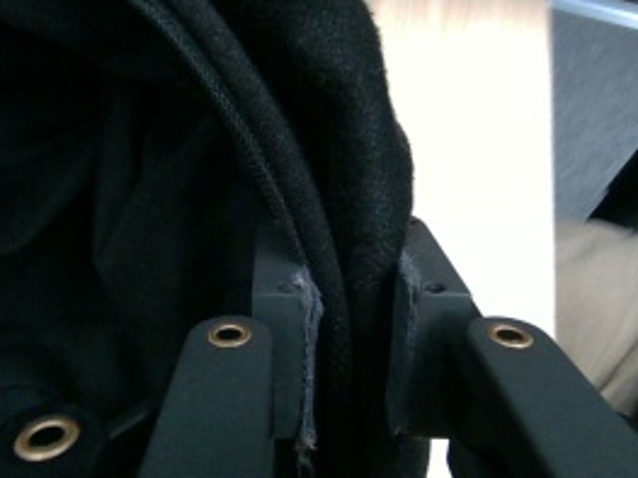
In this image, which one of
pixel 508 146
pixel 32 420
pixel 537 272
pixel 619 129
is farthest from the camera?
pixel 619 129

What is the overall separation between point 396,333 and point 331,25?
47 millimetres

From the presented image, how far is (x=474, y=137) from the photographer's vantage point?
0.870ft

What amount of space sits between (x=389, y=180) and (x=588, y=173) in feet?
3.257

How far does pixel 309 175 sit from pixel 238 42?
2.3 centimetres

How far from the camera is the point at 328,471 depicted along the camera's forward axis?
9.2 cm

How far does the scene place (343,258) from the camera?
0.085 meters

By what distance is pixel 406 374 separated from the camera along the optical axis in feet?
0.254

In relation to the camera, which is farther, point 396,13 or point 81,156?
point 396,13

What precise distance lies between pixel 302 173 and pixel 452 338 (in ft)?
0.107

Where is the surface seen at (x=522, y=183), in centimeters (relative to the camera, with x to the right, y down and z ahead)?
(9.8, -2.7, 26.0)

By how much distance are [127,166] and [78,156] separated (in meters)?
0.026

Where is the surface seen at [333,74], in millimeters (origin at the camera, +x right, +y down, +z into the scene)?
(2, -25, 78)

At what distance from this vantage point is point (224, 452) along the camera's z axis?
0.051m

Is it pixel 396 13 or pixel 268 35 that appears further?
pixel 396 13

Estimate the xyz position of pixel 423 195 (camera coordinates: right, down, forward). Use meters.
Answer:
(0.048, -0.021, 0.248)

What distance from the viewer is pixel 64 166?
0.173 meters

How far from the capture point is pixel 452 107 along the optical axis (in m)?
0.270

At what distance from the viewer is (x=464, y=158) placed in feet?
0.851

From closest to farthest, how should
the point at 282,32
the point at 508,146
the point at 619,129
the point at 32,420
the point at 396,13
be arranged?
the point at 32,420 → the point at 282,32 → the point at 508,146 → the point at 396,13 → the point at 619,129

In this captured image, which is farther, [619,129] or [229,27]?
[619,129]

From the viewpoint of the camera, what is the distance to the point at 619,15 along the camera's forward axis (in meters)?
1.102

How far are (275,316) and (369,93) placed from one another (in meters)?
0.037
